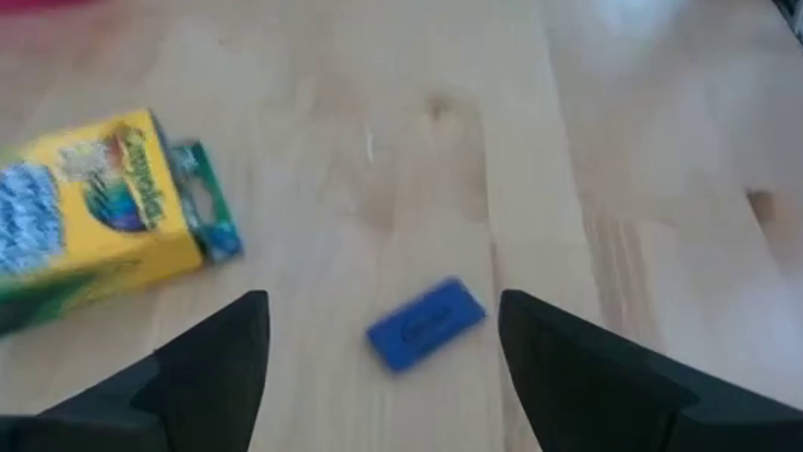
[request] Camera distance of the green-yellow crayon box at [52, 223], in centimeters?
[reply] Estimated at 18.4cm.
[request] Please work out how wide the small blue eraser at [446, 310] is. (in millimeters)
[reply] Best guess: 20mm.
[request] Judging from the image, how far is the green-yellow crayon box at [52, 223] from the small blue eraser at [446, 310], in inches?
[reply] Roughly 6.2in.
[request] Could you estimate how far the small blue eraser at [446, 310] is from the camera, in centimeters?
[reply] Somewhere near 20.1cm.
